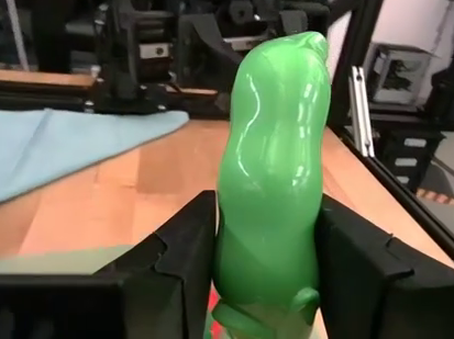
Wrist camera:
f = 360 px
Question: Gripper frame: the soft green pea pod at pixel (268,184)'s up/down offset from the tool axis? Measure in cm. Number only. Use signs: + is up.
Answer: +2.0

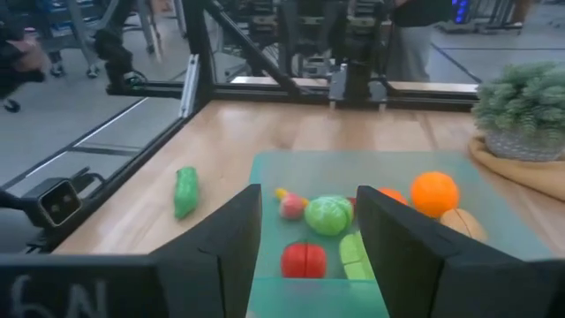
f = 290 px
Question: Gripper frame: the pink ball at pixel (291,210)'s up/down offset from the tool axis? Measure in cm. Number only. Use signs: + is up.
Answer: -12.4

